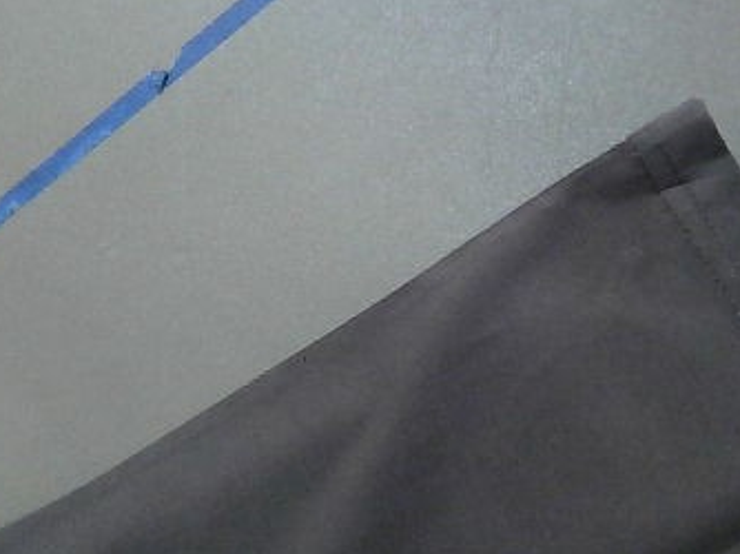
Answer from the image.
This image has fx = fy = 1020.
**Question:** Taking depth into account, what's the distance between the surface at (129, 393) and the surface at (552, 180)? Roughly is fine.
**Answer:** 14 cm.

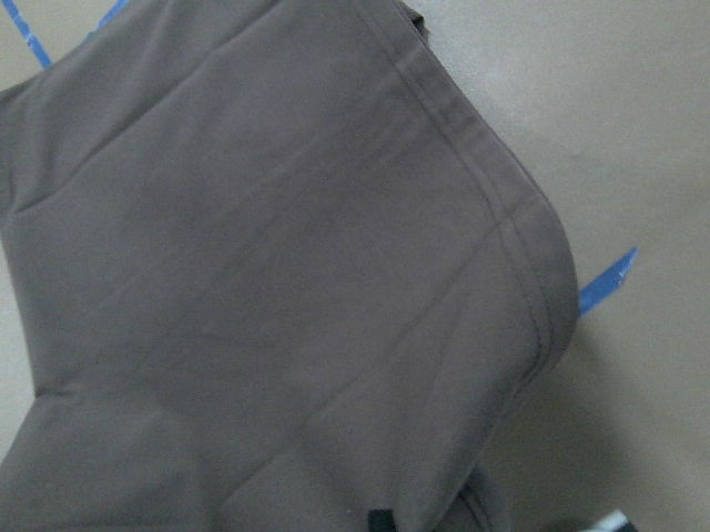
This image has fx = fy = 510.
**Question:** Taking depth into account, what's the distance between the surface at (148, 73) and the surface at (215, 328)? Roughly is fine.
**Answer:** 19 cm.

